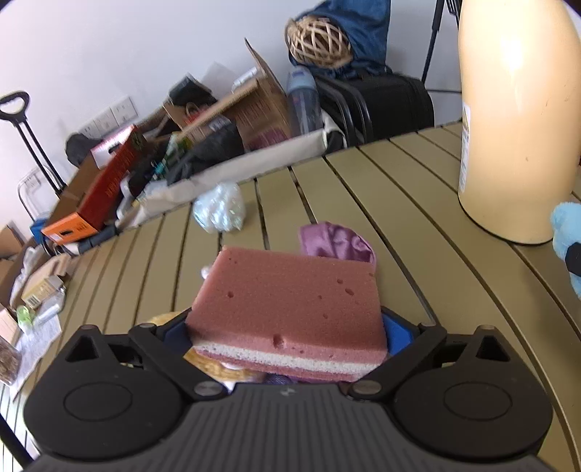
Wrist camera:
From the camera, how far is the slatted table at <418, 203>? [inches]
Around 11.2 inches
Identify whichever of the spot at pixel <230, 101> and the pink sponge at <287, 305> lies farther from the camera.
The spot at pixel <230, 101>
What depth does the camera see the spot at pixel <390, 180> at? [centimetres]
Around 33.2 centimetres
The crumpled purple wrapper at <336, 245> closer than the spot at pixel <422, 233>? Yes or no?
Yes
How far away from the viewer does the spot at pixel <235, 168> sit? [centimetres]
Around 45.8 centimetres
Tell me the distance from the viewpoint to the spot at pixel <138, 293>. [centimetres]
Around 31.4 centimetres
